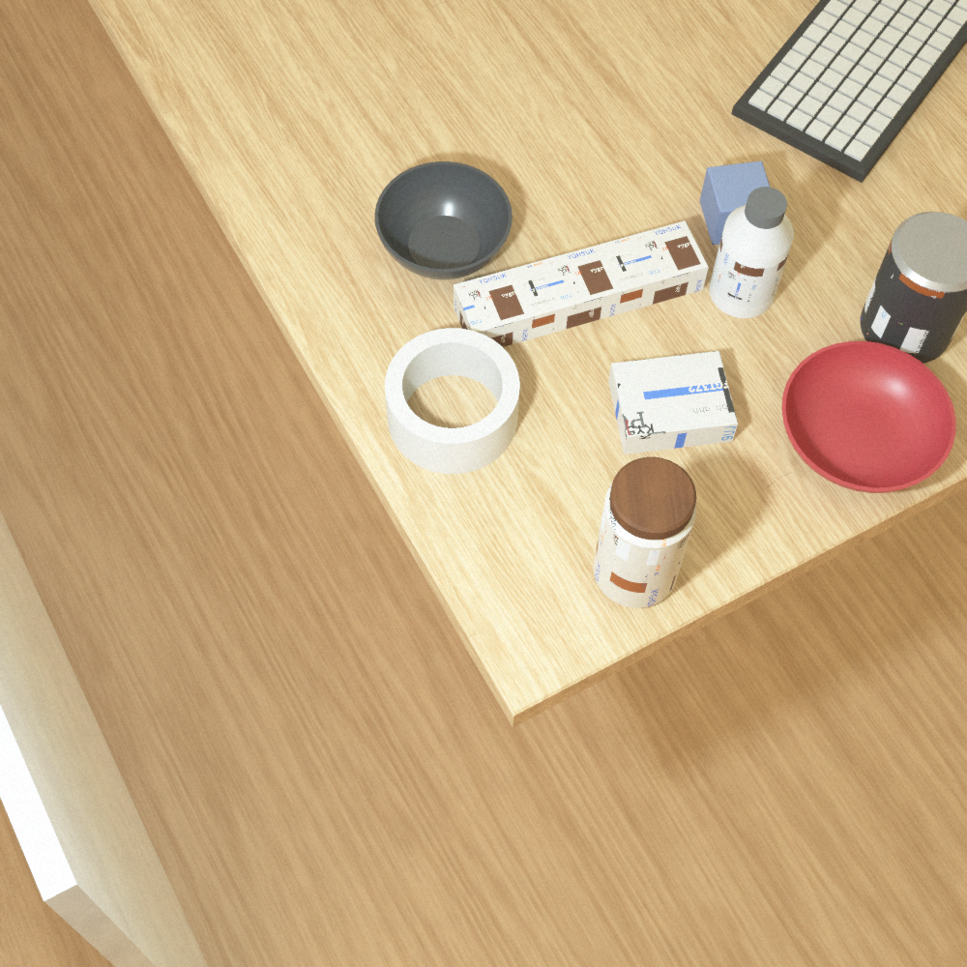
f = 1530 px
Question: Would the jar at pixel column 644, row 532 go between two walls 6 inches apart?
Answer: yep

Question: I'd like to know which is nearer the camera: the jar at pixel column 644, row 532 or the roll of tape at pixel column 446, row 361.
Answer: the jar

Question: Ignore everything else; how wide is the bowl at pixel column 868, row 417?
Answer: 5.1 inches

